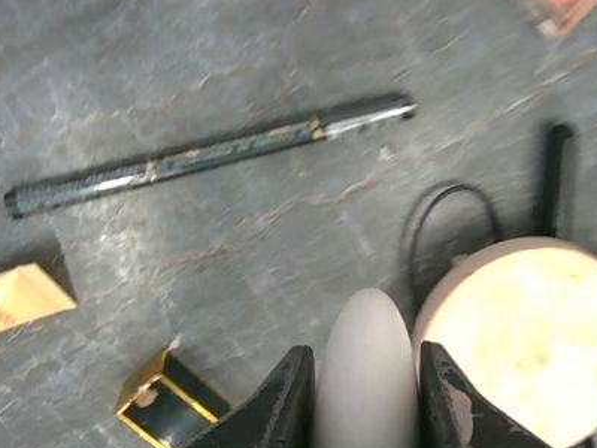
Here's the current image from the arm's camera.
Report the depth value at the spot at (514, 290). 0.225 m.
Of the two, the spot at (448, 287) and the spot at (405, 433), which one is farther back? The spot at (448, 287).
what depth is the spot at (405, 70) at 0.234 m.
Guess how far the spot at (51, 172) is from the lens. 0.230 m.
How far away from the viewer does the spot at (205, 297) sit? 0.246 m.
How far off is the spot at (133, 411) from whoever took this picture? 0.230 m.
